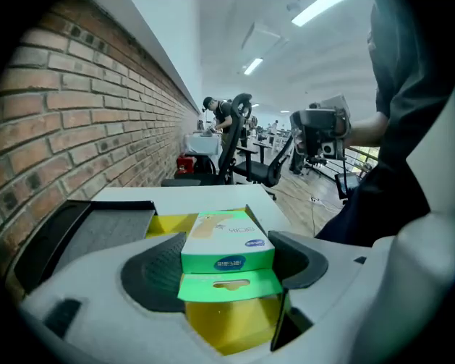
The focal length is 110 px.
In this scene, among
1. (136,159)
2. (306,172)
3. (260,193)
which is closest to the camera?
(260,193)

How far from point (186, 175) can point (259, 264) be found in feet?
3.804

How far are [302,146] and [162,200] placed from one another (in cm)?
37.9

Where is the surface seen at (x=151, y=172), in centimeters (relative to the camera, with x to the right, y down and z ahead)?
(-54.9, -6.6, 69.5)

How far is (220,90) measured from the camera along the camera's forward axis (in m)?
3.537

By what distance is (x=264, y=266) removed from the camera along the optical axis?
71mm

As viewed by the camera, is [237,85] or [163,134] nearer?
[163,134]

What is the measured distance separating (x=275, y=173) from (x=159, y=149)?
1305 millimetres

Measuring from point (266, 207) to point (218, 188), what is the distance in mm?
160

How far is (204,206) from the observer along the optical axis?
27.6 cm

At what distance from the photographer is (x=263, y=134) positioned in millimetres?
4487

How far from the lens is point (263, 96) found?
3.854 metres

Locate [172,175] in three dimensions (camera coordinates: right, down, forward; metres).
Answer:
(-0.628, -0.081, 1.168)

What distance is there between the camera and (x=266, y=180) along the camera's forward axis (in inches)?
50.73

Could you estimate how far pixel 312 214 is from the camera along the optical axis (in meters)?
1.406

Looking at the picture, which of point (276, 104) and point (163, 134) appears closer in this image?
point (163, 134)

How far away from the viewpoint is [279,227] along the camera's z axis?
0.226m

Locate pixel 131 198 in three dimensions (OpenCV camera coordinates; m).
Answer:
(-0.294, 0.051, 0.269)

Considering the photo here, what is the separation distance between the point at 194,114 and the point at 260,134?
2.935 meters

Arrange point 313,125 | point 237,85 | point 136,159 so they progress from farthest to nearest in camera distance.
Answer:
point 237,85
point 136,159
point 313,125

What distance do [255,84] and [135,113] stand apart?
196.19 inches

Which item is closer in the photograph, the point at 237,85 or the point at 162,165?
the point at 162,165

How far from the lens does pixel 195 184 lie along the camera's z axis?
2.053 ft
